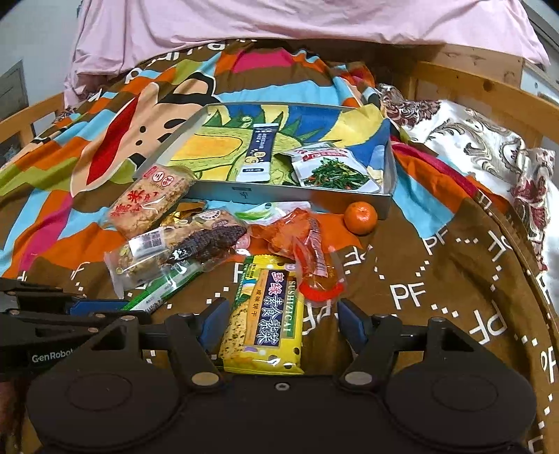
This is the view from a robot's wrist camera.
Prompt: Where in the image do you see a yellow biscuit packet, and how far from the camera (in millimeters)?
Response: (269, 314), 178 mm

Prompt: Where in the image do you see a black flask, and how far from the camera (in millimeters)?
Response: not in this picture

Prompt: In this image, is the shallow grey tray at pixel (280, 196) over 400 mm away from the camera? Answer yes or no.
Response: no

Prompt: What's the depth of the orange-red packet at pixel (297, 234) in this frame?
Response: 221 mm

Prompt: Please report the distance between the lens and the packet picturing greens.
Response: 317 mm

